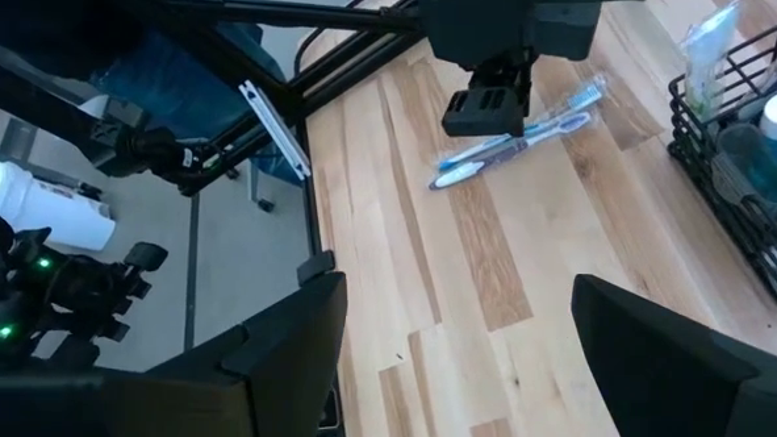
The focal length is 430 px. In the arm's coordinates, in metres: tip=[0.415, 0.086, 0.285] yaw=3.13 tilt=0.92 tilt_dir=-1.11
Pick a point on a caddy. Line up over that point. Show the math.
Caddy: pixel (769, 179)
Going straight down, the gripper lands at: (621, 371)
Error right in the image ≈ 0.116 m
Error up in the image ≈ 0.102 m
Image right, in the arm's axes = (cos(yaw), sin(yaw)) = (cos(3.13), sin(3.13)) = (-1.000, 0.012)
Image up, in the arm's axes = (-sin(yaw), cos(yaw)) = (-0.012, -1.000)
Move = error right × image right + error up × image up = 0.116 × (-1.000, 0.012) + 0.102 × (-0.012, -1.000) = (-0.117, -0.101) m
New position = tip + move = (0.415, 0.086) + (-0.117, -0.101) = (0.298, -0.015) m
Distance to move = √((-0.117)² + (-0.101)²) = 0.155 m
Lined up already (within 0.02 m)? 0.155 ≥ 0.02, so no
